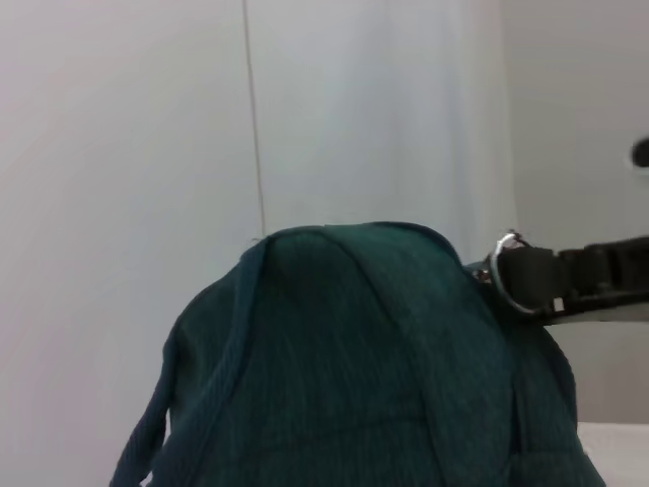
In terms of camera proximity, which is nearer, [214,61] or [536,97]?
[214,61]

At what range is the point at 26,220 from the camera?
401mm

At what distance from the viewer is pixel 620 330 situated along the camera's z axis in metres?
1.424

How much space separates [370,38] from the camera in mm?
853

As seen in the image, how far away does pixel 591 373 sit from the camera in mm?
1458

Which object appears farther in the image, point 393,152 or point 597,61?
point 597,61

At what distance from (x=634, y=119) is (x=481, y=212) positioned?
18.43 inches

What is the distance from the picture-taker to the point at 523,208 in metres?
1.517

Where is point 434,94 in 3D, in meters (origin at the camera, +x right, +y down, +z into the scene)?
(0.198, -0.257, 1.052)

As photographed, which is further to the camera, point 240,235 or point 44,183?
point 240,235

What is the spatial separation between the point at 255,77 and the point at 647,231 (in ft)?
3.660

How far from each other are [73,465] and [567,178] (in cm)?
132.9

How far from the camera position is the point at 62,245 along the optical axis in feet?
1.384

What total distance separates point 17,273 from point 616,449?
1.771 ft

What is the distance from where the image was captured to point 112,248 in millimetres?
456

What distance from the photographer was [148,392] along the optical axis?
476 millimetres

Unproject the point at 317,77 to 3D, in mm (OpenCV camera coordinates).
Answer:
(0, -199, 728)

